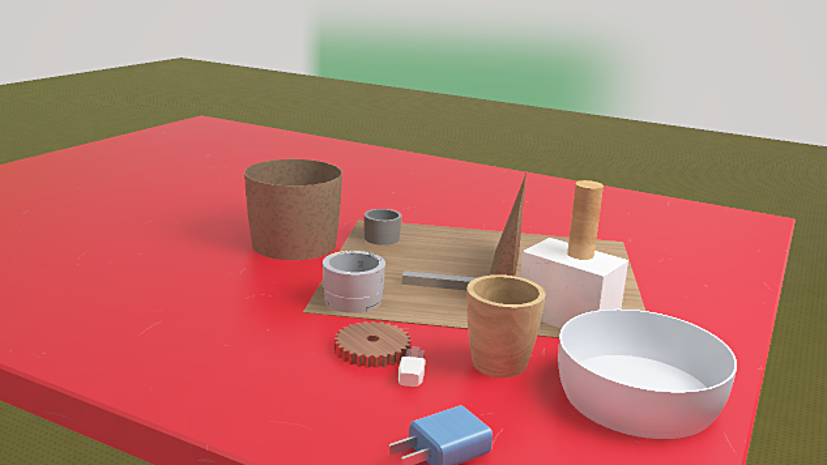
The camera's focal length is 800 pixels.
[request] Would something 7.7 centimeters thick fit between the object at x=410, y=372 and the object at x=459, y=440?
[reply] No
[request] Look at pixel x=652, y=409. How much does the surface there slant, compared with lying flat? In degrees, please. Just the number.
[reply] 86
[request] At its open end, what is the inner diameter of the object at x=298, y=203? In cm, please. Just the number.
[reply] 8.2
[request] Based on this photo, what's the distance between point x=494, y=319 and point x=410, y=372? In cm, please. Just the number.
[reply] 6.2
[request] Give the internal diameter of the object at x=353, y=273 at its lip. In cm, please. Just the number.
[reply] 3.8
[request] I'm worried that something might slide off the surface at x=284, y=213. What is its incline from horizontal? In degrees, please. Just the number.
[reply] 86
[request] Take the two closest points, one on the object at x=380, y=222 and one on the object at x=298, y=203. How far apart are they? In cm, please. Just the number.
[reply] 2.4
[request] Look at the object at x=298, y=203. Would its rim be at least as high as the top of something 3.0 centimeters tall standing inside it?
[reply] Yes
